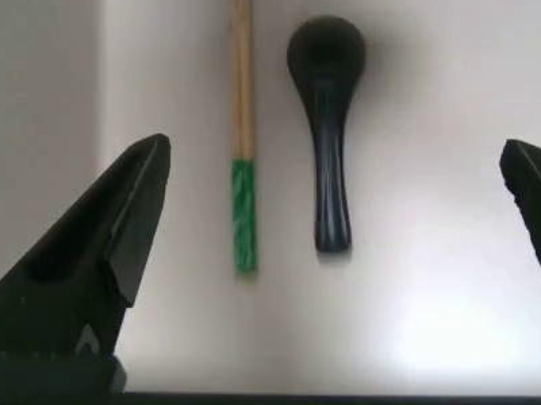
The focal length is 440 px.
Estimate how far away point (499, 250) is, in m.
0.272
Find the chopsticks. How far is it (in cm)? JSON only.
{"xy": [241, 122], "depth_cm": 27.6}
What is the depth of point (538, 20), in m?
0.265
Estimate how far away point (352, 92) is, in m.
0.267
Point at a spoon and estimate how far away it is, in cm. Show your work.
Pixel: (329, 134)
Edge pixels: (326, 16), (326, 254)
Apparent span = 254 - 16 = 238 px
Real span ≈ 14.3 cm
Distance from the camera = focal length * real span / apparent span = 440 * 14.3 / 238 = 26.4 cm
